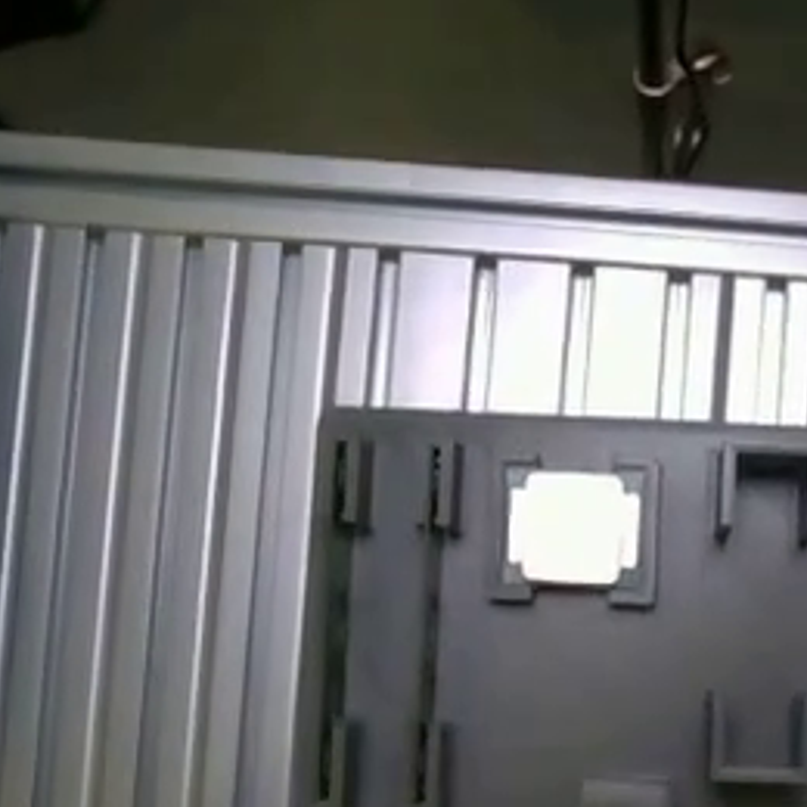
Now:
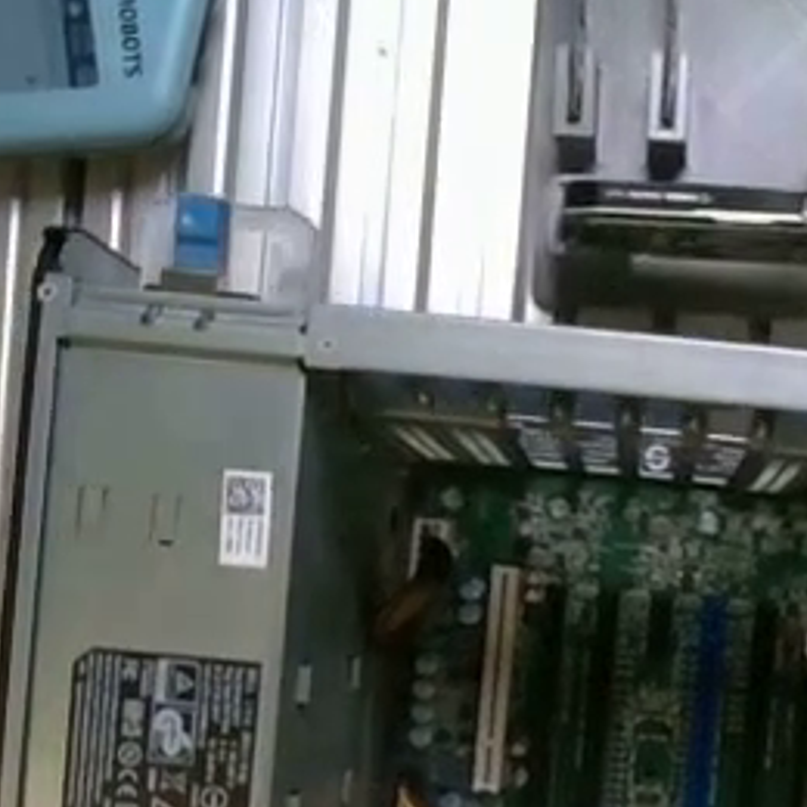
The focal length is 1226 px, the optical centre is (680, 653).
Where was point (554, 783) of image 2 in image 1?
out of view
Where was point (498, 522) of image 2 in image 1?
out of view
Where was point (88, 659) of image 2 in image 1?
out of view
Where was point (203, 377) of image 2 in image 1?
out of view
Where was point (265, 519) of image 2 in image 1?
out of view
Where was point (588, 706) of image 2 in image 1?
out of view
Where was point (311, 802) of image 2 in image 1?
out of view
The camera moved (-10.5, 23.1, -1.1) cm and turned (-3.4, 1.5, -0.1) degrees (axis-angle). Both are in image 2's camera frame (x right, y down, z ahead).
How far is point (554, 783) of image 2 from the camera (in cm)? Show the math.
Same point in image 1: out of view, so can't triangulate
Estimated depth ≈ 48.0 cm
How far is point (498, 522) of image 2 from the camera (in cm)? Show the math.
Same point in image 1: out of view, so can't triangulate
Estimated depth ≈ 47.8 cm
